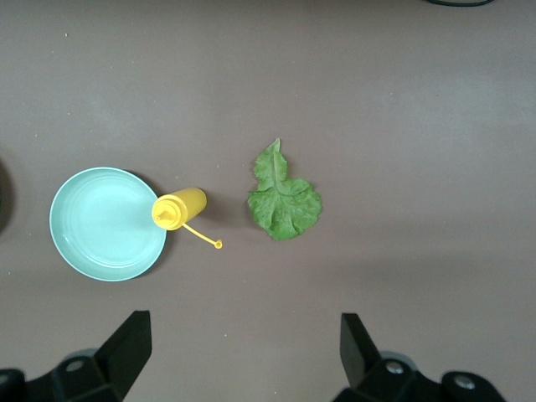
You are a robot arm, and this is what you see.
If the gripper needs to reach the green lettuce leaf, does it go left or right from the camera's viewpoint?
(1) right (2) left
1

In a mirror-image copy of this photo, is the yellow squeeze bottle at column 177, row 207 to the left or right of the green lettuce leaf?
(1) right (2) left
1

